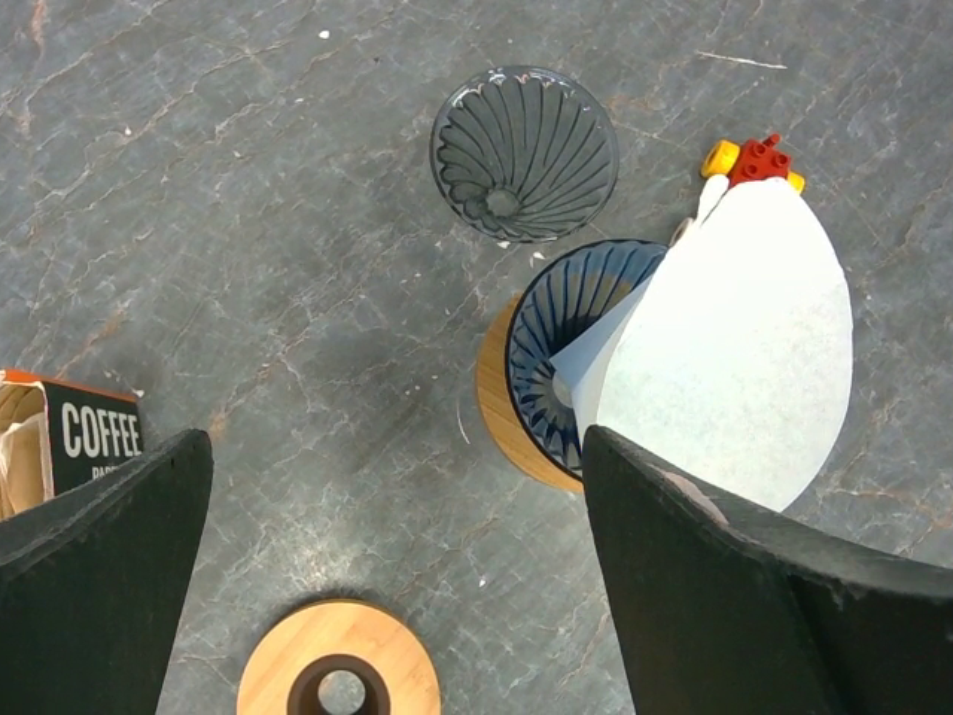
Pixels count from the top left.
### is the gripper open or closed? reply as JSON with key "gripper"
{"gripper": "open"}

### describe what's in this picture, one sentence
A gripper's two dark fingers over a grey marbled surface with a clear grey ribbed cone, a blue ribbed cone with a white paper filter in it, a round wooden piece with a hole, a red and yellow toy piece and part of a box reading COFFEE.

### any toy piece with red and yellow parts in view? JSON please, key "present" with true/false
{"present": true}

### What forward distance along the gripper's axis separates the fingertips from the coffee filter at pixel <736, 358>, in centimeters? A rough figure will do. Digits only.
4

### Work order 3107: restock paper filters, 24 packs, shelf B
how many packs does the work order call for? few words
24 packs

